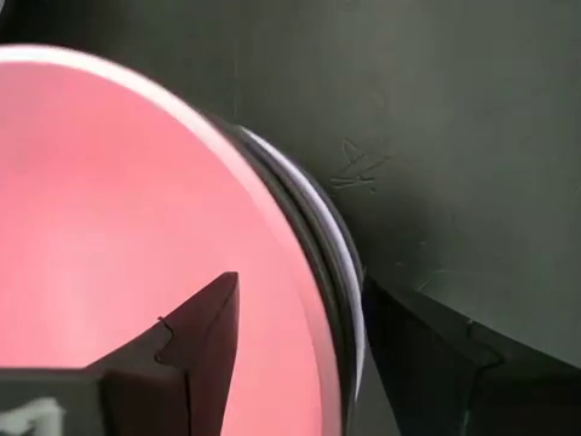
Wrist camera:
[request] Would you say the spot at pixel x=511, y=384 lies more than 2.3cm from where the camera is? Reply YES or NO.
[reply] YES
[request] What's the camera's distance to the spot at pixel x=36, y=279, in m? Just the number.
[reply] 0.144
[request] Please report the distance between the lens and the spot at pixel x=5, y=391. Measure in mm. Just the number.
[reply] 33
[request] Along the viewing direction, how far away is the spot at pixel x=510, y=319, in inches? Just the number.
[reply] 7.6
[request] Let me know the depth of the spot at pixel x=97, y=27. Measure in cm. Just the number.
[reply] 24.8
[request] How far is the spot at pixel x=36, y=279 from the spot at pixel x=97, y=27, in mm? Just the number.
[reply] 184
